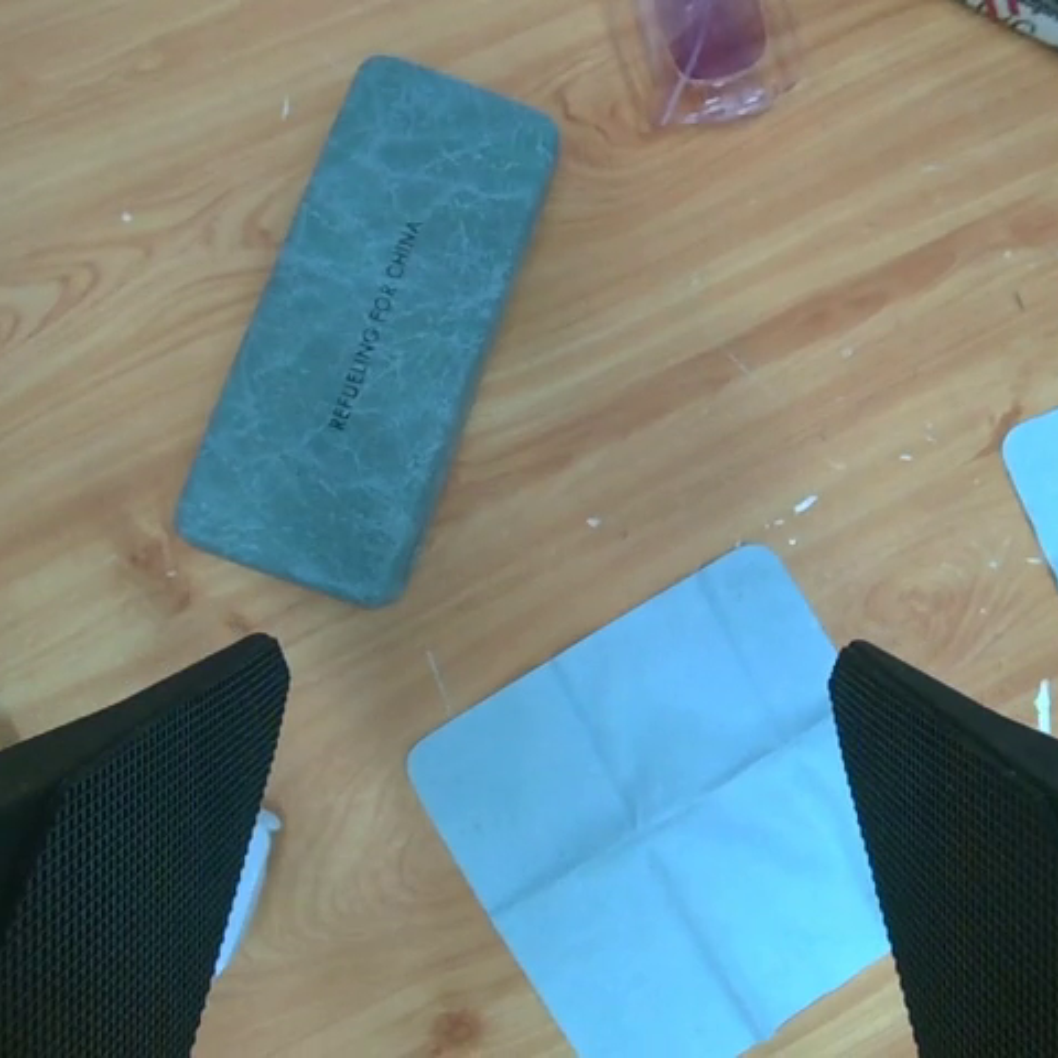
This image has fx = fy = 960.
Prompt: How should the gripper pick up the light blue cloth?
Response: Pinch a corner or fold and lift.

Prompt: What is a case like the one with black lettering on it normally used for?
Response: It looks like a glasses case, which is used to store and protect eyeglasses.

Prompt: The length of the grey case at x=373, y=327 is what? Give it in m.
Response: approx. 0.159 m

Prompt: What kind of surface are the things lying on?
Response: They are lying on a light brown surface with a wood grain pattern.

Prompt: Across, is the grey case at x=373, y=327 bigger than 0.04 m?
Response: yes

